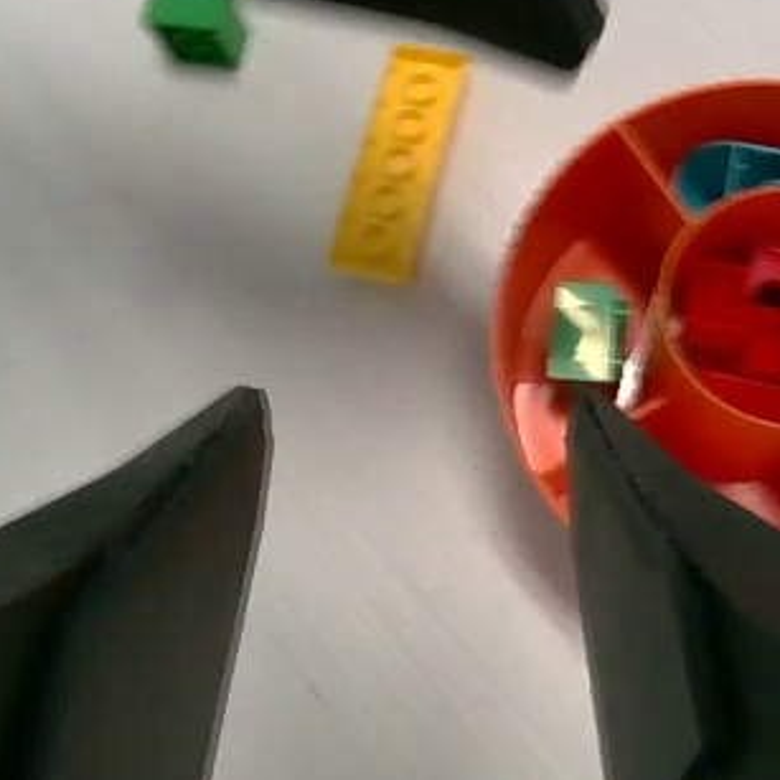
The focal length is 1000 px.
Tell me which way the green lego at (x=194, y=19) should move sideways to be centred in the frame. right
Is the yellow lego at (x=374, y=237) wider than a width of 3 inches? no
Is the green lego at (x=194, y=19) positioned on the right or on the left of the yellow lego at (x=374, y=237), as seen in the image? left
